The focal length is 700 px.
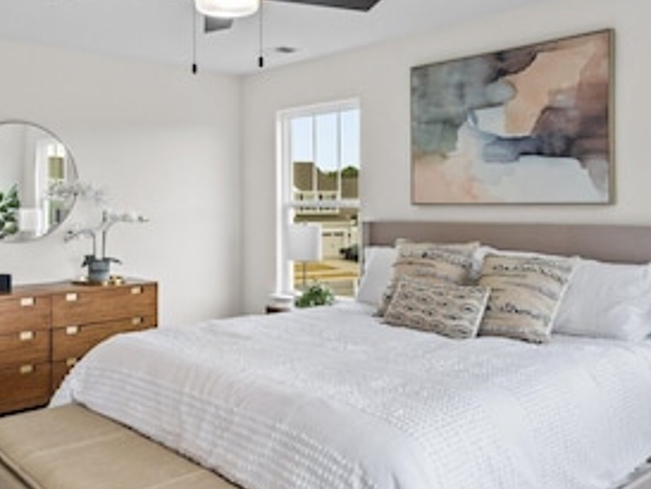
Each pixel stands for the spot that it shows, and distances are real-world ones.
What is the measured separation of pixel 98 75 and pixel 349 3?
2945 millimetres

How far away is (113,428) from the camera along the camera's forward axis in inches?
105

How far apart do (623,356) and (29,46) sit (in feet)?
13.4

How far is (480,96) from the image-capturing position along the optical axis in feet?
13.9

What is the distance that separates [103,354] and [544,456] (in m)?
1.85

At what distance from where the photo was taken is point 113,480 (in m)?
2.15

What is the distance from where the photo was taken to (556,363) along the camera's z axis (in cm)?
272

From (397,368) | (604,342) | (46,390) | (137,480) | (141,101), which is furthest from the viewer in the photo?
(141,101)

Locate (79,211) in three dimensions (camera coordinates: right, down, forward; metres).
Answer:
(-1.79, -0.24, 4.99)

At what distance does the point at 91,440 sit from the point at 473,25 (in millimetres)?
3205

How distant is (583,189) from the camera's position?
385 cm

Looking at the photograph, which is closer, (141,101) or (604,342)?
(604,342)

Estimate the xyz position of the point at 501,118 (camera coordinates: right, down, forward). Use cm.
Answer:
(102, -74, 416)

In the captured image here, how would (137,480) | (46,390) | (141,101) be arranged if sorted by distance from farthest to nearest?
(141,101)
(46,390)
(137,480)

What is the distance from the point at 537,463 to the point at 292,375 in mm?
856

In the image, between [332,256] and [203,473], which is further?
[332,256]

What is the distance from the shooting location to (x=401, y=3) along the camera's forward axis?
12.8ft

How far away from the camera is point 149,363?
279cm

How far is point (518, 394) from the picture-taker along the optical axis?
2372 mm

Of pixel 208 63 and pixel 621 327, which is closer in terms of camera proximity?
pixel 621 327

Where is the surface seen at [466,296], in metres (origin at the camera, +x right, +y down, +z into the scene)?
(0.67, 0.25, 3.42)

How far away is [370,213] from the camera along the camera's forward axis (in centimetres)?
500

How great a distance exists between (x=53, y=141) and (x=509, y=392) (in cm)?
372
